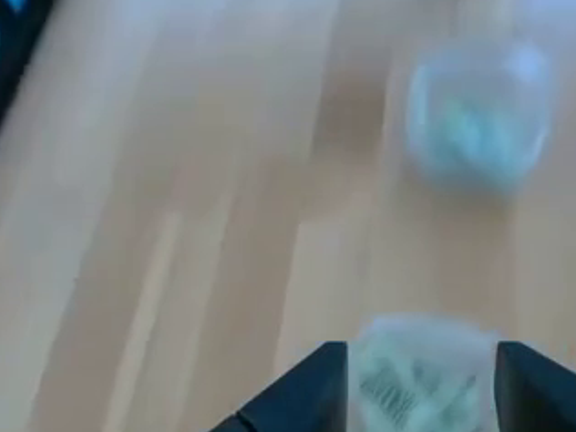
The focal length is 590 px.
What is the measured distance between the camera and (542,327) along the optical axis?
12.70 inches

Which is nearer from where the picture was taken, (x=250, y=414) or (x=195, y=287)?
(x=250, y=414)

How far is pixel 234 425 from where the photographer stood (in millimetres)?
70

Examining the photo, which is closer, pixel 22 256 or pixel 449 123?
pixel 449 123

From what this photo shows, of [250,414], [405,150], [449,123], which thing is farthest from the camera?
[405,150]

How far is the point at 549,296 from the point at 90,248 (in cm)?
29.2

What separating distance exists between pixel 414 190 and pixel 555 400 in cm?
31.5

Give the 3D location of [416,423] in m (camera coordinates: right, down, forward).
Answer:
(0.067, 0.108, 0.295)

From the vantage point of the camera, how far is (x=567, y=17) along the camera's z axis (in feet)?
1.442

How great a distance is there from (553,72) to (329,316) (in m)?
0.242

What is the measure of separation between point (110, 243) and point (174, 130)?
9.6cm

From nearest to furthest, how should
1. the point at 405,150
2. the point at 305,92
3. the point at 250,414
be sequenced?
1. the point at 250,414
2. the point at 405,150
3. the point at 305,92

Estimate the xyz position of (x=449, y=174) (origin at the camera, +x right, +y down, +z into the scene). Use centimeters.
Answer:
(10.7, -2.8, 38.5)

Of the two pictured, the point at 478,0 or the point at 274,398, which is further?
the point at 478,0

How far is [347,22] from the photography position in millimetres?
471

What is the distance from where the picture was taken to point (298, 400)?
0.254 feet

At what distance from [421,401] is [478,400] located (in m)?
0.030

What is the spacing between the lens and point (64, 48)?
50.3 cm

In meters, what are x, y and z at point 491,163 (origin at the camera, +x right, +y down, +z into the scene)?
(0.121, -0.031, 0.344)

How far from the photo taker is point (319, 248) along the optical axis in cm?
37.3

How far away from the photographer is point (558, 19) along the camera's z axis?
17.33 inches

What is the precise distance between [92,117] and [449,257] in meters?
0.282

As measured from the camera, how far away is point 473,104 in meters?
0.361
